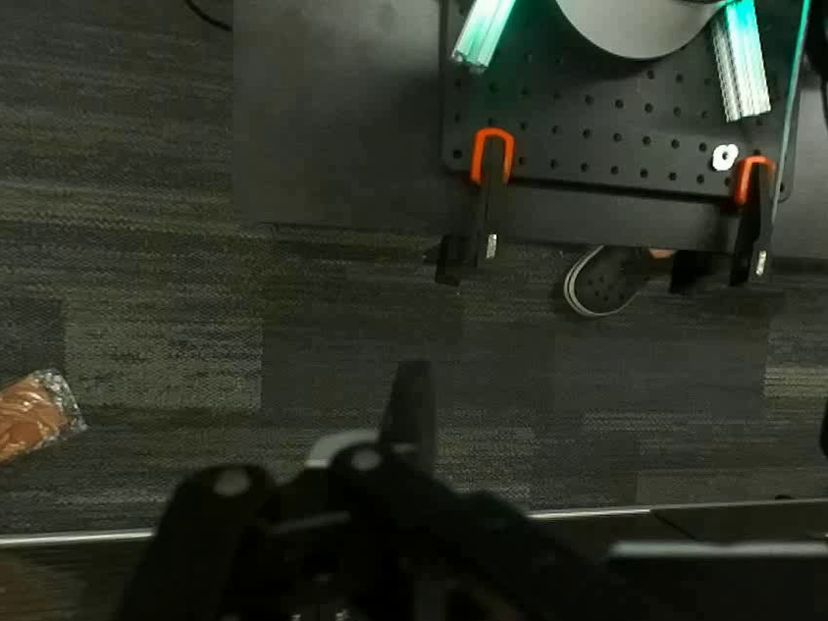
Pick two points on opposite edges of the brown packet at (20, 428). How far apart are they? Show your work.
Actual span ≈ 11.4 cm
Edge pixels: (1, 388), (32, 452)
Span in pixels = √((32 - 1)² + (452 - 388)²) = 71 px
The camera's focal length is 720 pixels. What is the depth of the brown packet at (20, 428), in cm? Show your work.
Distance from the camera = focal length · actual span / span in pixels = 720 · 11.4 / 71 = 115.6 cm
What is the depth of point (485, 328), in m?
1.416
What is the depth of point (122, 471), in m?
1.241
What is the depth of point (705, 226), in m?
0.633
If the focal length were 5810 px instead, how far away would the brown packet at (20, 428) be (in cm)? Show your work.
Distance from the camera = focal length · actual span / span in pixels = 5810 · 11.4 / 71 = 932.9 cm
